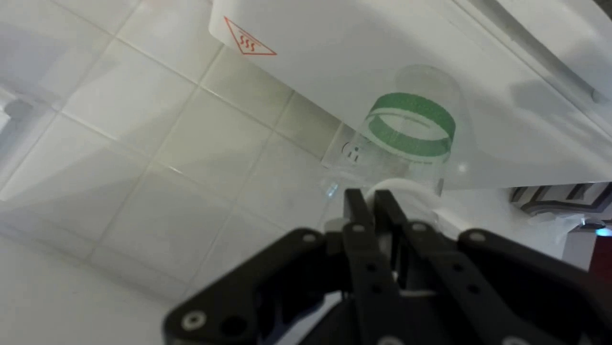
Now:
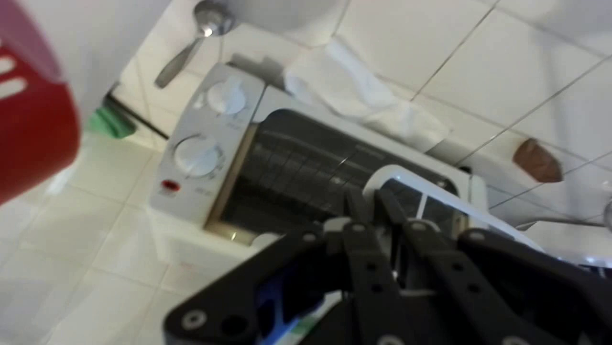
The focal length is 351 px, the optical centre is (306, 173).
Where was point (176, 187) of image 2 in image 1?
out of view
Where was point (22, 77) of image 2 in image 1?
out of view
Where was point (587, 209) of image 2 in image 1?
out of view
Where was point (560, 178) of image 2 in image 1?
out of view
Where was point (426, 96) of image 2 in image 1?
out of view
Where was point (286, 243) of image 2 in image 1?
on the gripper
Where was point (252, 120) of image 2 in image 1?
out of view
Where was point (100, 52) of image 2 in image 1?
out of view
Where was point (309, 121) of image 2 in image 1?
out of view
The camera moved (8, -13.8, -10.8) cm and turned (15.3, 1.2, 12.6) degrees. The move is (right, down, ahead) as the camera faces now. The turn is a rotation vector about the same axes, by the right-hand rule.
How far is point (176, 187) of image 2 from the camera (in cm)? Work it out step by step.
Same point in image 1: out of view, so can't triangulate
Depth by eye ~ 31.8 cm
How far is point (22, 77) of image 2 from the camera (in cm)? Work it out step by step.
Same point in image 1: out of view, so can't triangulate
Depth by eye ~ 15.5 cm
